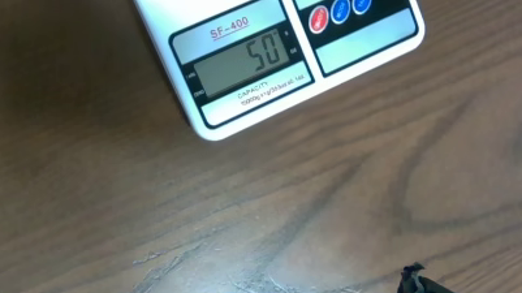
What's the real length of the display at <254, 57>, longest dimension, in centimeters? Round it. 5 cm or so.
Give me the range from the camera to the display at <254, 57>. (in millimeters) Around 231 mm.
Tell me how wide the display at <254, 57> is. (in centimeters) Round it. roughly 2 cm
